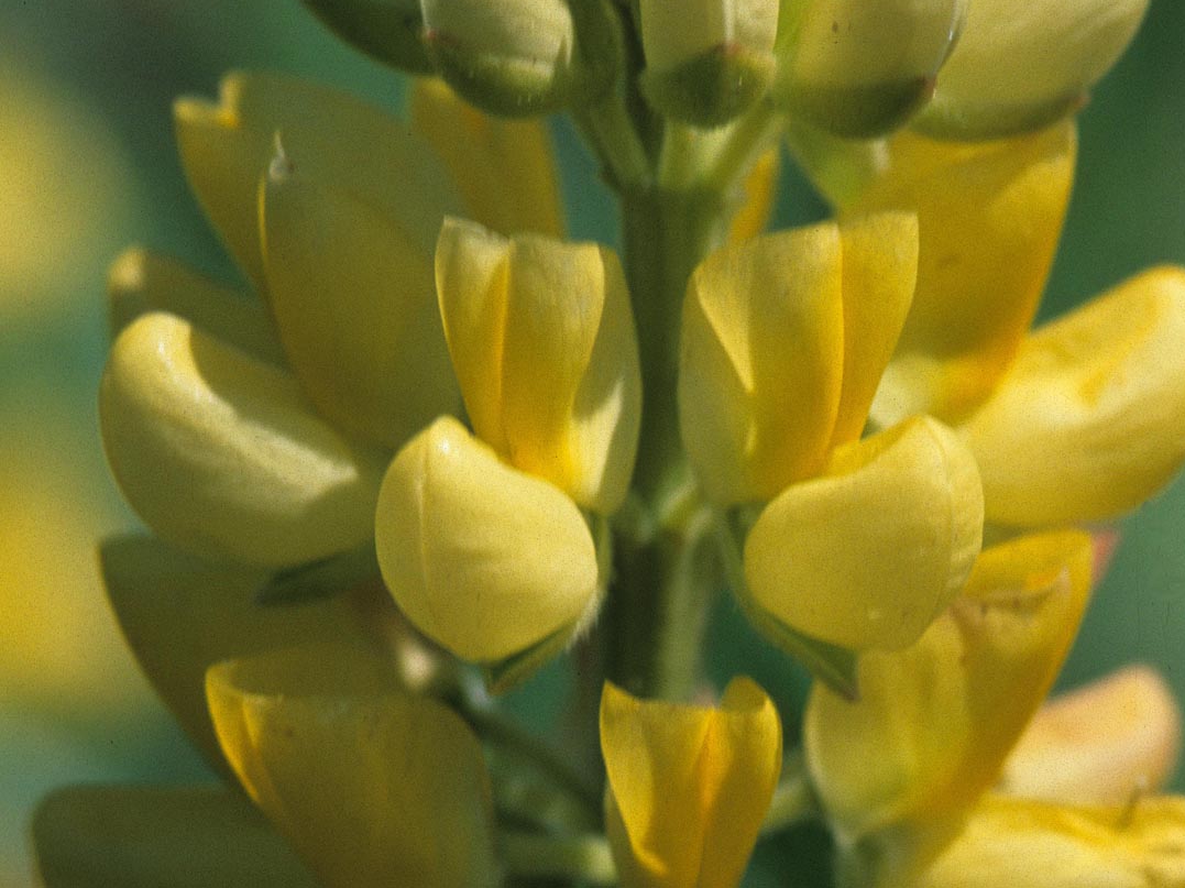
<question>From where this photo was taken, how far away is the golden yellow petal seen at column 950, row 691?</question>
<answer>Its depth is about 4.3 inches.</answer>
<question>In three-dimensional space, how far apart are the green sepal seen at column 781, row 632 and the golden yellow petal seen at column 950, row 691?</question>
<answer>Straight line: 0.3 inches.</answer>
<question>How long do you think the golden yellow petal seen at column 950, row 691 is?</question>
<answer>Estimated 0.6 inches.</answer>
